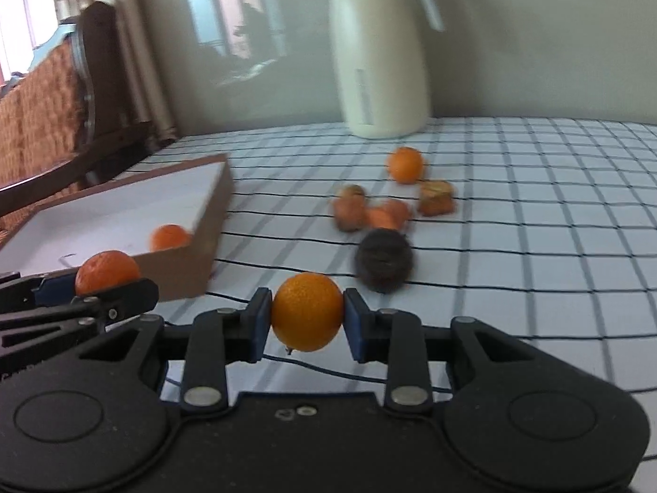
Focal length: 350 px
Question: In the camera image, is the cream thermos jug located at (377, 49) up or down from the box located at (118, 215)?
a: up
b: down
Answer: a

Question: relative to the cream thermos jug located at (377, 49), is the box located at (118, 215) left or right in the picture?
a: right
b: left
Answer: b

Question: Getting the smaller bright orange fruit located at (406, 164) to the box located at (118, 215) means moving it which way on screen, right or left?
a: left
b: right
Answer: a

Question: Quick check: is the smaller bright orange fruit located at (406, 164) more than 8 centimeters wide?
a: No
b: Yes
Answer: a

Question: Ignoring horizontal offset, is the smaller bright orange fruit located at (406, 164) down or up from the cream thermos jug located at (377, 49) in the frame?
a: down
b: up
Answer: a

